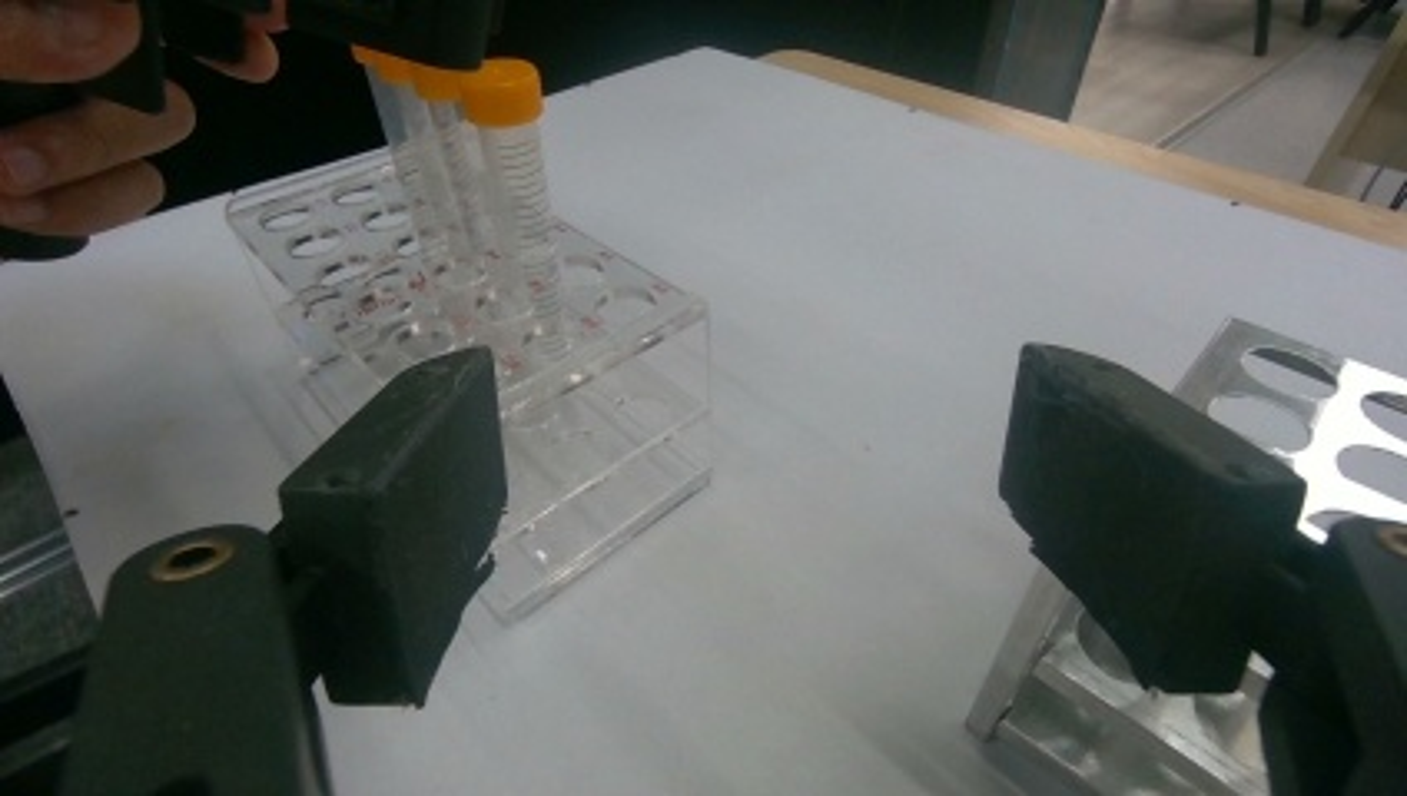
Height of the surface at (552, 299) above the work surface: 69 mm
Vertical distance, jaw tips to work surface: 100 mm
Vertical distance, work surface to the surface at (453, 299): 68 mm
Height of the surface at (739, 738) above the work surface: 0 mm
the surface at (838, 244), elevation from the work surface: 0 mm
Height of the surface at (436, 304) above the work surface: 67 mm
